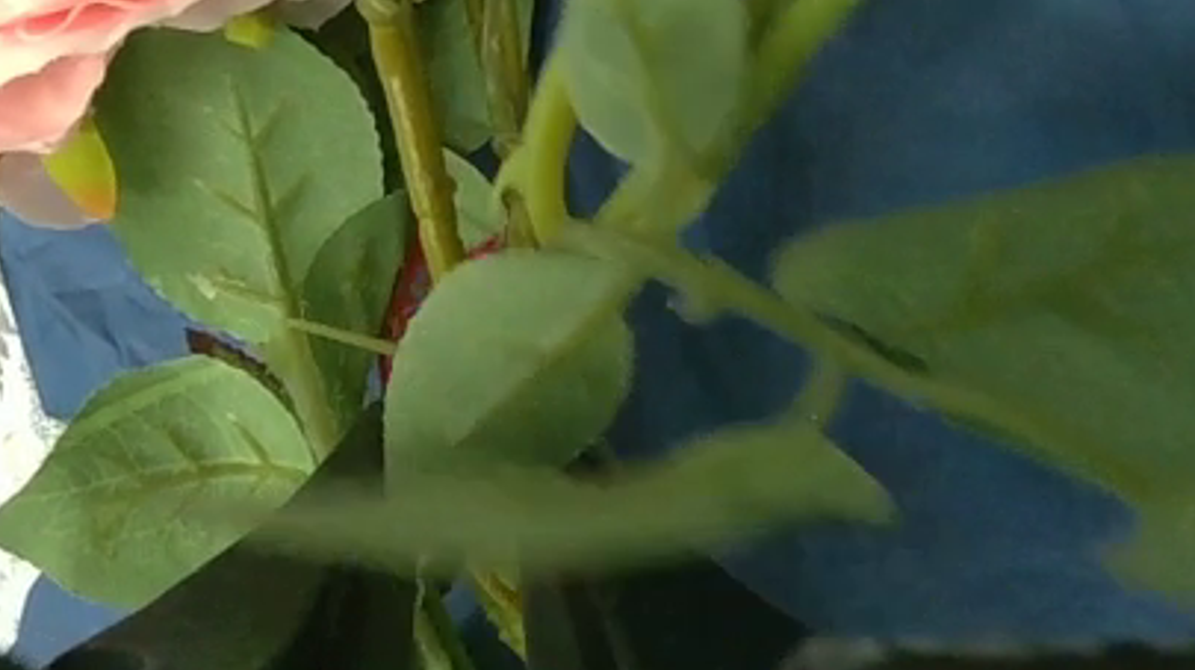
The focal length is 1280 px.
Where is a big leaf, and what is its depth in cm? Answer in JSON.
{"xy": [181, 453], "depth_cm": 16.7}
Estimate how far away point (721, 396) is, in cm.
15.6
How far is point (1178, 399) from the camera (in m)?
0.110
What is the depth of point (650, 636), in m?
0.080
